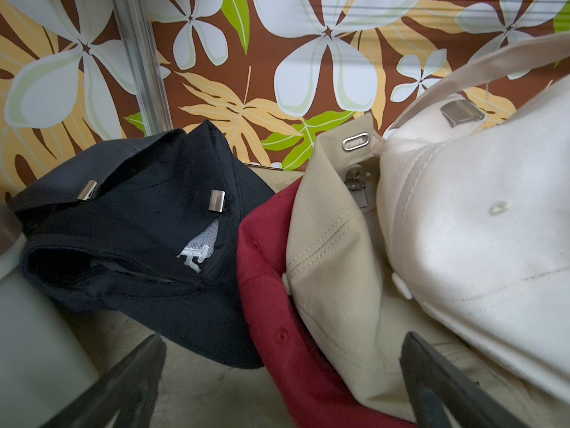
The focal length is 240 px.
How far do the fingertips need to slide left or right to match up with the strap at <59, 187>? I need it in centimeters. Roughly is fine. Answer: From here, 22 cm left.
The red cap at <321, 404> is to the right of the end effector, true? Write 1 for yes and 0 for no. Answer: 1
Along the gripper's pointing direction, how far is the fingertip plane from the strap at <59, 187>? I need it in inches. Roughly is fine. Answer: Approximately 6 in.
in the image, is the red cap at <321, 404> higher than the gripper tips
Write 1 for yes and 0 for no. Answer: 0.
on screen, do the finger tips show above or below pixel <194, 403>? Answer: The finger tips appear above pixel <194, 403> in the 2D image.
